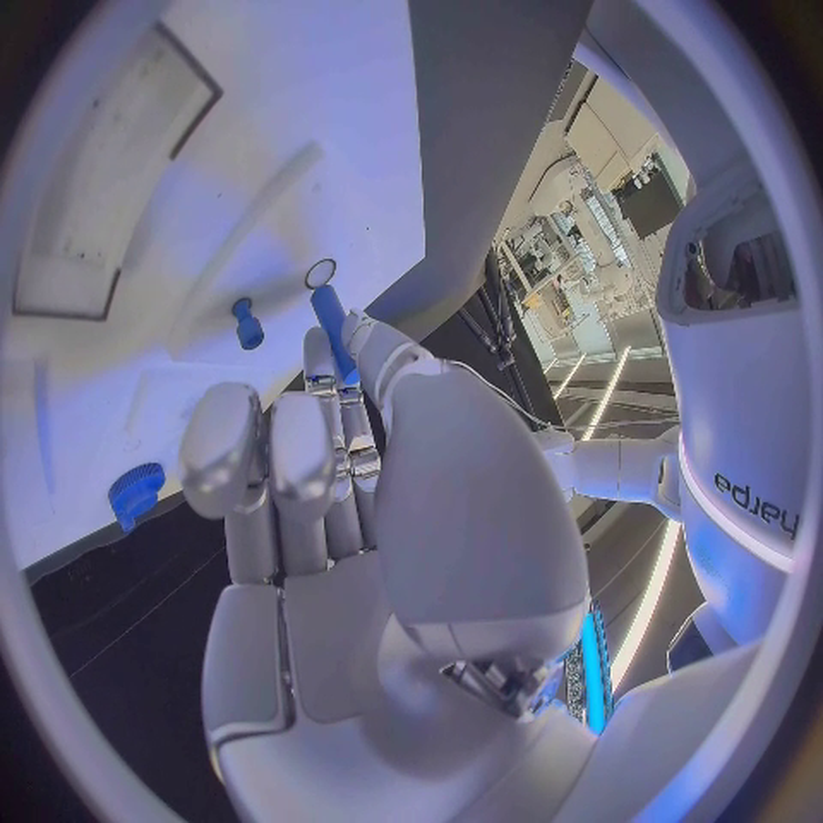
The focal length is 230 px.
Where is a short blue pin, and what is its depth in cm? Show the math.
Position in the image: (247, 324)
Edges: (242, 299), (254, 349)
Size in the image = √((254 - 242)² + (349 - 299)²) = 51 px
True size ≈ 2.4 cm
Depth = focal length · true size / size in the image = 230 · 2.4 / 51 = 10.8 cm
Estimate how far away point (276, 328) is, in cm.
14.8
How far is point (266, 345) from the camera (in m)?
0.154
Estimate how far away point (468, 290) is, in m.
0.521
